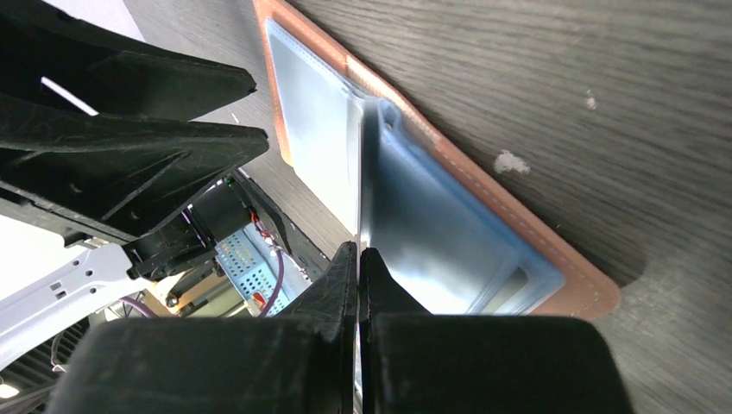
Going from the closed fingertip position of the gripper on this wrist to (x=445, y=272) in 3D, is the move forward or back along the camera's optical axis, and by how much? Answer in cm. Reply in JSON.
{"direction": "back", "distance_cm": 2.0}

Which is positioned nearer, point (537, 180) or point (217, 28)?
point (537, 180)

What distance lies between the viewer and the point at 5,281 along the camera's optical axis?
0.63 meters

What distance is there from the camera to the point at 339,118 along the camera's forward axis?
14.0cm

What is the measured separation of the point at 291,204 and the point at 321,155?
159 millimetres

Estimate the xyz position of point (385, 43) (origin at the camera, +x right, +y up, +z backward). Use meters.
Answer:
(0.005, 0.048, -0.107)

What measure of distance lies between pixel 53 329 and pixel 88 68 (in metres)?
0.34

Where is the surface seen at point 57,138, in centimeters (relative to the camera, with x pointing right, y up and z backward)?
(-10.8, 2.4, -12.8)

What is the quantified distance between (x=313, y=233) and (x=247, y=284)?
572 mm

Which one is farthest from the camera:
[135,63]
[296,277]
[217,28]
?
[296,277]

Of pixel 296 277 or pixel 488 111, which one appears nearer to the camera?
pixel 488 111

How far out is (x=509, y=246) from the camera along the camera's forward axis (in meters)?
0.10

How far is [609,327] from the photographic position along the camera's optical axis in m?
0.10

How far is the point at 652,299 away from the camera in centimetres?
8.2

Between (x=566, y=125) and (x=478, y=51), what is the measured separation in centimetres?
2.5

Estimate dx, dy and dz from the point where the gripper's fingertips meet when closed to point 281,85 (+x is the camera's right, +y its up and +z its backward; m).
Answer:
(-0.036, 0.073, -0.020)

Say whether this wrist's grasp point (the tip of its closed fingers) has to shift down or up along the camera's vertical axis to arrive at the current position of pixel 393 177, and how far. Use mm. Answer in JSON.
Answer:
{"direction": "up", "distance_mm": 27}

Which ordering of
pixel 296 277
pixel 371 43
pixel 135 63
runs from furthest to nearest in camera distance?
pixel 296 277
pixel 135 63
pixel 371 43

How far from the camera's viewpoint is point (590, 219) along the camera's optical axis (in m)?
0.08

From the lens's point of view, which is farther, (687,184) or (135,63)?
(135,63)

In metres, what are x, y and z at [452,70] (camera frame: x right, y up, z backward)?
(0.021, 0.034, -0.093)

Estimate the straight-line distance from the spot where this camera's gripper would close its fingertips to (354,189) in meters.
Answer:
0.03

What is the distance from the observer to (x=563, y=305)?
0.09 metres

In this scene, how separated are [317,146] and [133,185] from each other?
0.08 metres

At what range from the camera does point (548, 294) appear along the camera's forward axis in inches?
3.75

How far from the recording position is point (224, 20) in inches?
8.18
